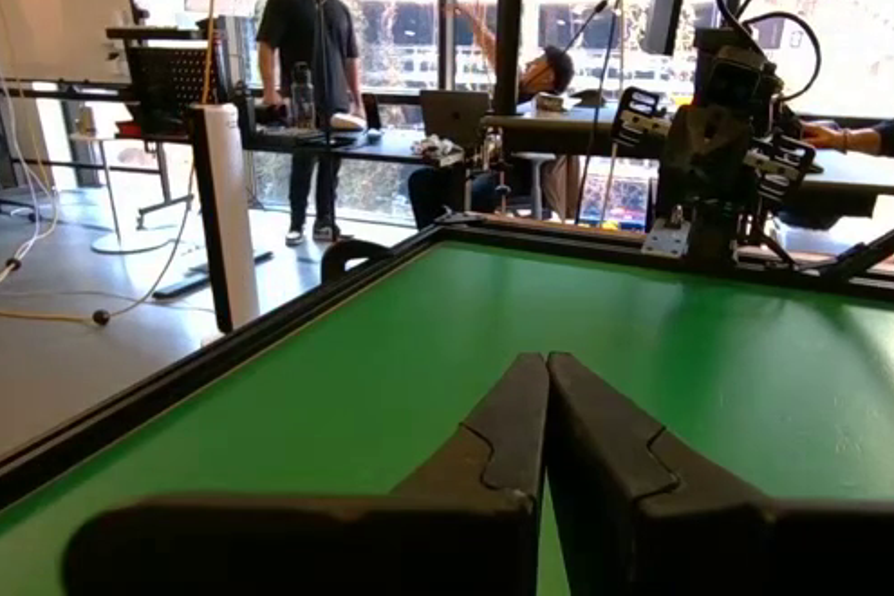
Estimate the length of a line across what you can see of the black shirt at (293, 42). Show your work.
Real size ≈ 45.1 cm
Edges: (257, 36), (358, 55)
Size in pixels = √((358 - 257)² + (55 - 36)²) = 103 px
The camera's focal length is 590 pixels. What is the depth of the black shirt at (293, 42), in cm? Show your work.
Distance from the camera = focal length × real size / size in pixels = 590 × 45.1 / 103 = 258.3 cm
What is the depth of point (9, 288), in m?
2.948
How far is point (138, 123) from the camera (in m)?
2.338
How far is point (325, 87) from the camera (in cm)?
261.2
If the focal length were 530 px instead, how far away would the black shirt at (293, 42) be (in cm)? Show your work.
Distance from the camera = focal length × real size / size in pixels = 530 × 45.1 / 103 = 232.1 cm
